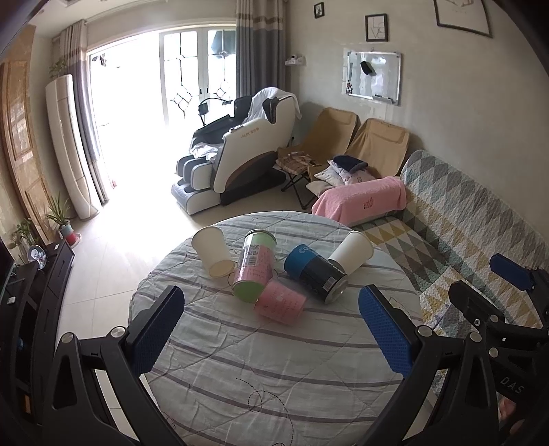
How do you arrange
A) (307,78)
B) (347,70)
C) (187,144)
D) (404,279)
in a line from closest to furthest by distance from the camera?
(404,279) → (347,70) → (307,78) → (187,144)

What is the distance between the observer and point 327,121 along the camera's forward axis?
6.162 ft

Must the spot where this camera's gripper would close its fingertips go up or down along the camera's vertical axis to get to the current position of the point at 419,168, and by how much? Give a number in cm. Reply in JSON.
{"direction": "up", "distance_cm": 39.0}

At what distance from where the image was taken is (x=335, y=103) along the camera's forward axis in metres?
1.777

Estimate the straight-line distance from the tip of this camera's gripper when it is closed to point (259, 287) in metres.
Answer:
0.209

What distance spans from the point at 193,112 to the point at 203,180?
1.316 m

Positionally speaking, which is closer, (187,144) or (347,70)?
(347,70)

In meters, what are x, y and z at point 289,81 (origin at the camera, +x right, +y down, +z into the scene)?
(0.261, -1.908, 2.328)

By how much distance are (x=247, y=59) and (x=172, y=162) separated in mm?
1680

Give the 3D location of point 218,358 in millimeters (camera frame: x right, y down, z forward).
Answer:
(-78, 203, 270)

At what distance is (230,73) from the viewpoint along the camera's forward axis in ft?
7.217

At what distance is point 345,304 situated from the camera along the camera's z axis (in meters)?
0.351

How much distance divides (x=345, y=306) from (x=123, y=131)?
313.8 cm

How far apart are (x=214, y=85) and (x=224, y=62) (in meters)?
0.363

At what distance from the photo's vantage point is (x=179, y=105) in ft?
7.291

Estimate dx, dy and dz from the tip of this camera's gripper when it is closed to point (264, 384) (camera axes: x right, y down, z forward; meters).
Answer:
(-0.008, 0.192, 0.109)

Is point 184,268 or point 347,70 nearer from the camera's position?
point 184,268

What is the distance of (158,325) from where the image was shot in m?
0.077

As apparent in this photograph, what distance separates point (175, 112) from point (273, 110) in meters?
1.408

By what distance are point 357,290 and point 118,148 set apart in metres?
3.181

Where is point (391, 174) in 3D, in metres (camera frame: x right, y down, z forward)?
(0.860, -0.363, 1.289)

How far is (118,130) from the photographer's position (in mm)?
2116

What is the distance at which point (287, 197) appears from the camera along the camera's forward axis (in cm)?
210.8

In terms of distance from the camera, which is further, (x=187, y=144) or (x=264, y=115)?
(x=187, y=144)

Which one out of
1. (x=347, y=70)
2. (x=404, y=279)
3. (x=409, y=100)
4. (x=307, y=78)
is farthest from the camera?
(x=307, y=78)

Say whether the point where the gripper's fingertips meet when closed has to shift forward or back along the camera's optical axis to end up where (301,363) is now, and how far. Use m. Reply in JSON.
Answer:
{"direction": "forward", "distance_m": 0.136}

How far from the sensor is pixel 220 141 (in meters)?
2.075
